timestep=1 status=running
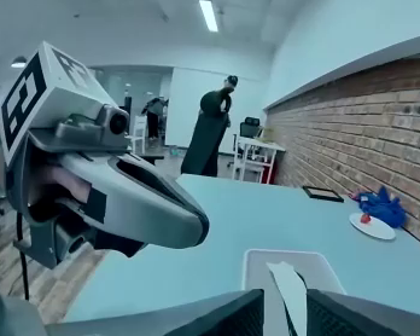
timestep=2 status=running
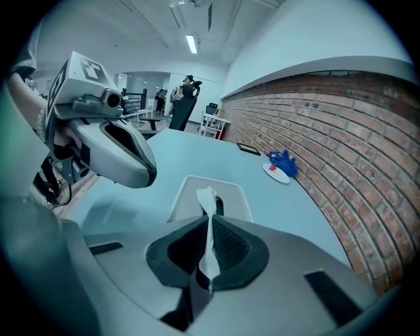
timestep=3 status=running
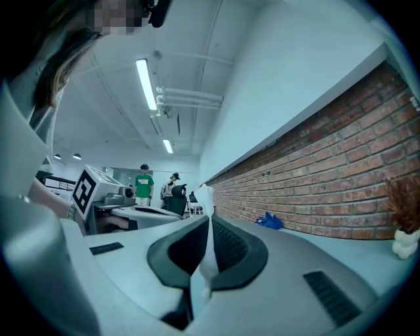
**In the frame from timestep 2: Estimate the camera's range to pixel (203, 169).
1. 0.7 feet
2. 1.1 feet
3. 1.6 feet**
2

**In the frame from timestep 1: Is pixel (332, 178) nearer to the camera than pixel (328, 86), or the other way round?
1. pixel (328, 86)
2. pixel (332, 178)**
2

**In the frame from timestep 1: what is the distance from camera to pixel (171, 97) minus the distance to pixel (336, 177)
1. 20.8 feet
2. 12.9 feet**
2

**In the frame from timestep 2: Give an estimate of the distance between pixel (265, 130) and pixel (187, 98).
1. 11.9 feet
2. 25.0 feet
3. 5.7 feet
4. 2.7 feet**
4

